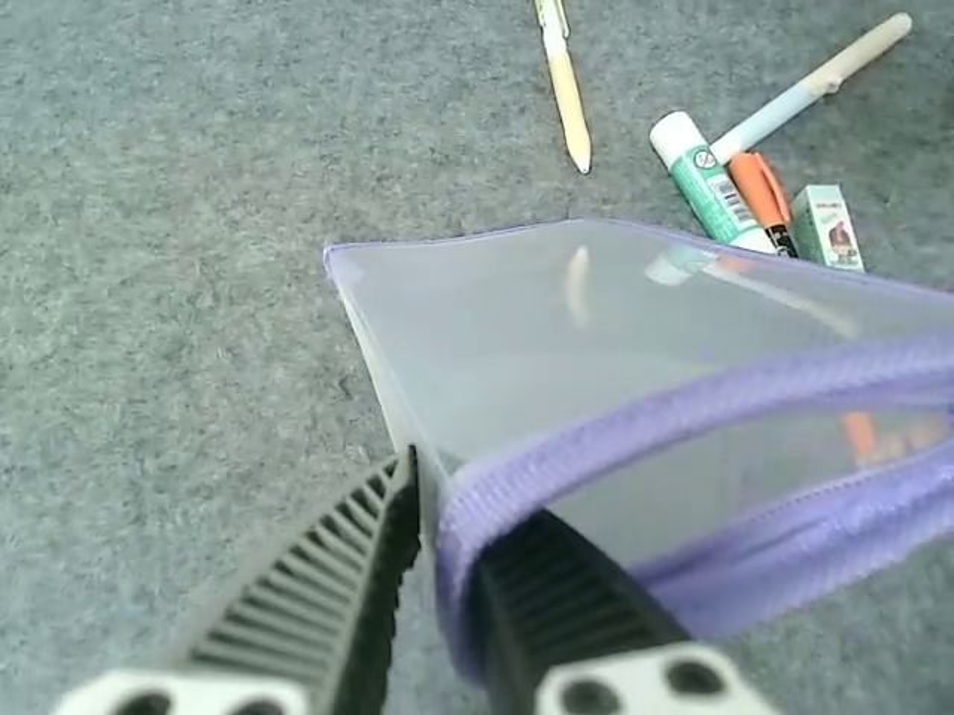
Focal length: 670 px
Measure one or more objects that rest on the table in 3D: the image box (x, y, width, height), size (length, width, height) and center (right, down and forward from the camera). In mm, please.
1. small green white box: [792, 185, 73, 88], [41, 20, 15], [151, -53, 299] mm

